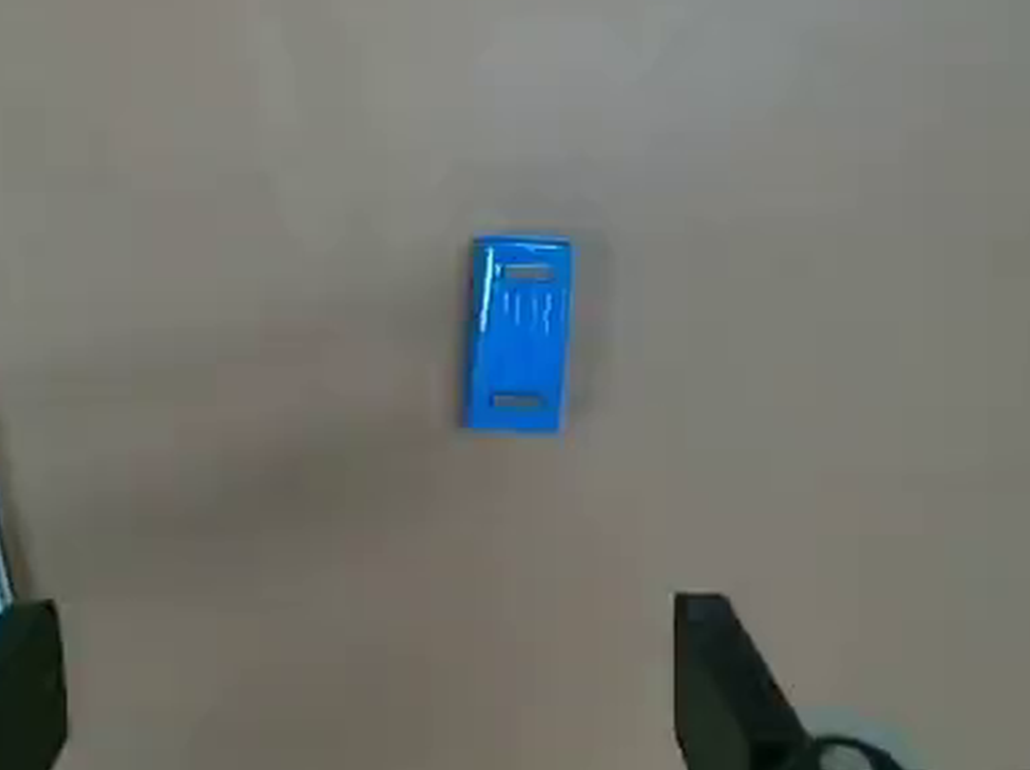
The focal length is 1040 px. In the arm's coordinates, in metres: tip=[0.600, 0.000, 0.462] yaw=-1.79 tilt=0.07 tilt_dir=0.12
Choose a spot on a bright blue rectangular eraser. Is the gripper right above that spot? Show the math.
Bright blue rectangular eraser: pixel (523, 274)
Spot straight below the gripper: (441, 296)
Error right in the picture ≈ 0.046 m
Error up in the picture ≈ 0.015 m
Picture right, in the arm's axes = (cos(yaw), sin(yaw)) = (cos(-1.79), sin(-1.79)) = (-0.217, -0.976)
Picture up, in the arm's axes = (-sin(yaw), cos(yaw)) = (0.976, -0.217)
Move = error right · picture right + error up · picture up = 0.046 · (-0.217, -0.976) + 0.015 · (0.976, -0.217) = (0.005, -0.048) m
Target = tip + move = (0.600, 0.000) + (0.005, -0.048) = (0.605, -0.048) m
Distance to move = √(0.005² + (-0.048)²) = 0.048 m
Lined up (within 0.02 m)? 0.048 ≥ 0.02, so no
